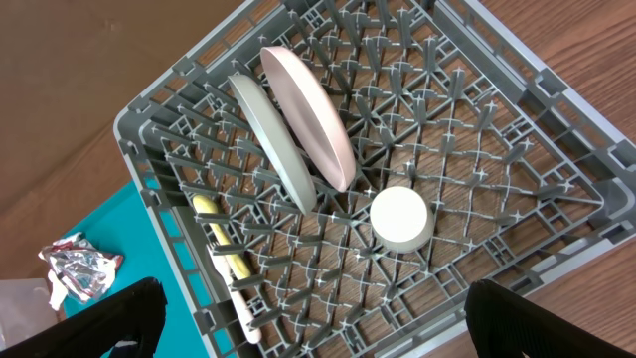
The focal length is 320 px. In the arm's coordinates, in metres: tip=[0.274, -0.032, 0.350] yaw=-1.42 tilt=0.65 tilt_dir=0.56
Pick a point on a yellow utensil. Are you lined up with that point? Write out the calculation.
Yellow utensil: pixel (204, 204)
Where the gripper would land if lowered straight down: (389, 247)
Offset right in the image ≈ -0.282 m
Offset up in the image ≈ 0.057 m
Image right, in the arm's axes = (cos(yaw), sin(yaw)) = (cos(-1.42), sin(-1.42)) = (0.150, -0.989)
Image up, in the arm's axes = (-sin(yaw), cos(yaw)) = (0.989, 0.150)
Move = offset right × image right + offset up × image up = -0.282 × (0.150, -0.989) + 0.057 × (0.989, 0.150) = (0.014, 0.287) m
New position = tip + move = (0.274, -0.032) + (0.014, 0.287) = (0.288, 0.255) m
Distance to move = √(0.014² + 0.287²) = 0.287 m
Lined up (within 0.02 m)? 0.287 ≥ 0.02, so no
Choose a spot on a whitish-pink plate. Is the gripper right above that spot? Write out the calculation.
Whitish-pink plate: pixel (308, 108)
Where the gripper would land if lowered straight down: (389, 247)
Offset right in the image ≈ -0.060 m
Offset up in the image ≈ 0.127 m
Image right, in the arm's axes = (cos(yaw), sin(yaw)) = (cos(-1.42), sin(-1.42)) = (0.150, -0.989)
Image up, in the arm's axes = (-sin(yaw), cos(yaw)) = (0.989, 0.150)
Move = offset right × image right + offset up × image up = -0.060 × (0.150, -0.989) + 0.127 × (0.989, 0.150) = (0.117, 0.078) m
New position = tip + move = (0.274, -0.032) + (0.117, 0.078) = (0.391, 0.046) m
Distance to move = √(0.117² + 0.078²) = 0.141 m
Lined up (within 0.02 m)? 0.141 ≥ 0.02, so no
